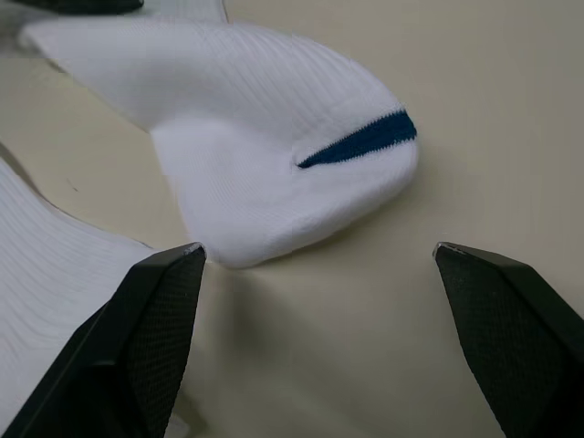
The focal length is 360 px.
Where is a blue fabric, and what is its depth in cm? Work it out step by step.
Pixel: (394, 128)
Endpoints: (303, 161), (411, 123)
Size in pixels = sqrt((411 - 303)**2 + (161 - 123)**2) = 114 px
Physical size ~ 3.3 cm
Depth = focal length * physical size / size in pixels = 360 * 3.3 / 114 = 10.4 cm
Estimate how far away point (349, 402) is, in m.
0.093
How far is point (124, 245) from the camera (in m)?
0.120
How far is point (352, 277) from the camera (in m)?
0.104
